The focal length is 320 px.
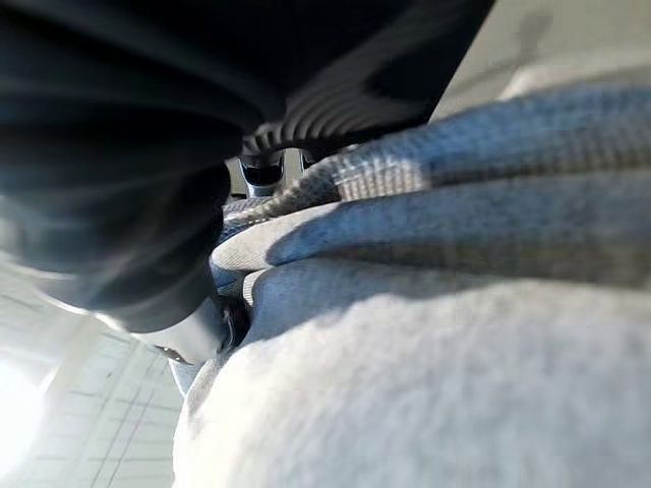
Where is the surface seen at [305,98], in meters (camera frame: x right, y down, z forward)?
(-0.001, -0.034, 0.068)

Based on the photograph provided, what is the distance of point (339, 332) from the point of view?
8.0 cm

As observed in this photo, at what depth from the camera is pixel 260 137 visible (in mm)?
78

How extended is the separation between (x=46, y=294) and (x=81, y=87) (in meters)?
0.04

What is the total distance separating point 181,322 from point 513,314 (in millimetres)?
75

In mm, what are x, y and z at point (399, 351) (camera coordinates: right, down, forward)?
(19, 20, 69)

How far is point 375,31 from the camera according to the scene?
0.05 metres

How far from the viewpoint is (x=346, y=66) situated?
0.06 metres

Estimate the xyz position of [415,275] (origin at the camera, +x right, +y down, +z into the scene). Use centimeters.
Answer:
(2.6, 0.4, 7.8)

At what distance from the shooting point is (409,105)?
0.246 ft

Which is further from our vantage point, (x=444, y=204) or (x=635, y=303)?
(x=444, y=204)

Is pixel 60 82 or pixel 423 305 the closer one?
pixel 60 82

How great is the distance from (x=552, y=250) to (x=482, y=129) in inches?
1.18

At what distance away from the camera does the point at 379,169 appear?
0.268 feet

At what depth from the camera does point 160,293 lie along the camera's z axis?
0.230ft

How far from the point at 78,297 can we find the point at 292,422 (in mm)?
52

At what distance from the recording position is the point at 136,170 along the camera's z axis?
0.05 meters

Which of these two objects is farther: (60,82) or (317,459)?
(317,459)

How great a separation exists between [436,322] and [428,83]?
5.1 cm

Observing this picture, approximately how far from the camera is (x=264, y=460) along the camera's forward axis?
0.222 feet
